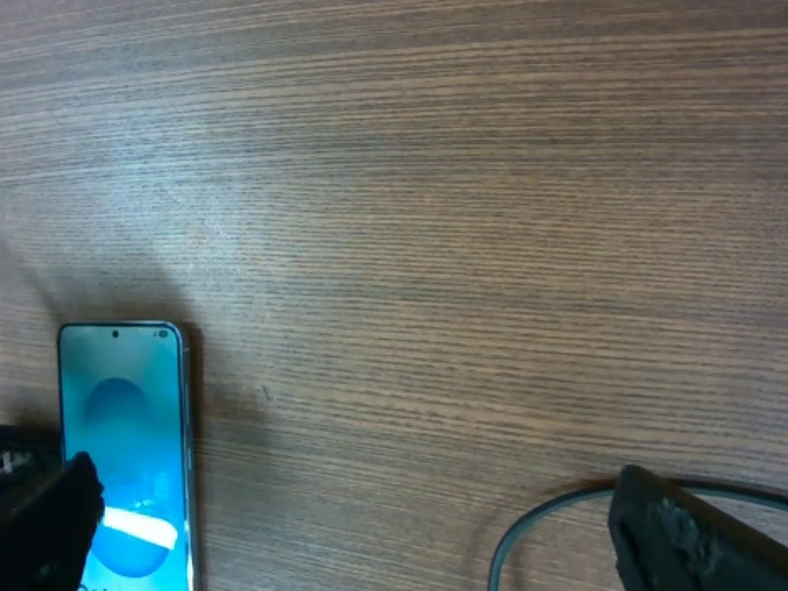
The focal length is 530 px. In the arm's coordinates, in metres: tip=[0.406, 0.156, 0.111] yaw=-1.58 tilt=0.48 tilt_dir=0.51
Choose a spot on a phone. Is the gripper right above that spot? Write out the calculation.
Phone: pixel (122, 358)
Going straight down, the gripper lands at: (433, 379)
Offset right in the picture ≈ -0.140 m
Offset up in the picture ≈ 0.004 m
Picture right, in the arm's axes = (cos(yaw), sin(yaw)) = (cos(-1.58), sin(-1.58)) = (-0.009, -1.000)
Picture up, in the arm's axes = (-sin(yaw), cos(yaw)) = (1.000, -0.009)
Move = offset right · picture right + offset up · picture up = -0.140 · (-0.009, -1.000) + 0.004 · (1.000, -0.009) = (0.005, 0.140) m
Goal = tip + move = (0.406, 0.156) + (0.005, 0.140) = (0.411, 0.296) m
Length of the move = √(0.005² + 0.140²) = 0.140 m
Lined up (within 0.02 m)? 0.140 ≥ 0.02, so no
